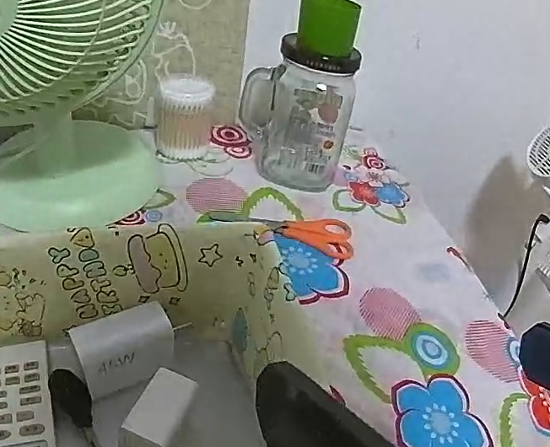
> What distance is the spot at pixel (457, 337) from the camera at?
Options: 82.3 cm | 168.8 cm | 40.1 cm | 346.2 cm
40.1 cm
> What distance is the spot at pixel (76, 301) from the camera at?
Options: 110.8 cm | 14.5 cm | 56.2 cm | 28.5 cm
28.5 cm
> What distance is the spot at pixel (542, 319) from the camera at?
Options: 894.3 cm | 461.7 cm | 123.0 cm | 238.3 cm
123.0 cm
> What distance is the spot at pixel (403, 231) from the camera at?
Options: 49.6 cm | 86.9 cm | 152.4 cm
49.6 cm
> What distance is the spot at pixel (148, 78) from the camera at?
Options: 81.5 cm | 186.6 cm | 53.9 cm | 123.3 cm
53.9 cm
> What distance is the spot at pixel (9, 369) from the camera at?
Options: 13.3 cm | 26.3 cm
26.3 cm
> Would you say the spot at pixel (333, 148) sits under 74 cm away from the camera?
Options: No | Yes
Yes
> What is the true 3D distance from the spot at pixel (403, 231) to the spot at pixel (333, 148)?
Options: 10.2 cm | 1.2 cm | 5.0 cm | 2.5 cm
10.2 cm
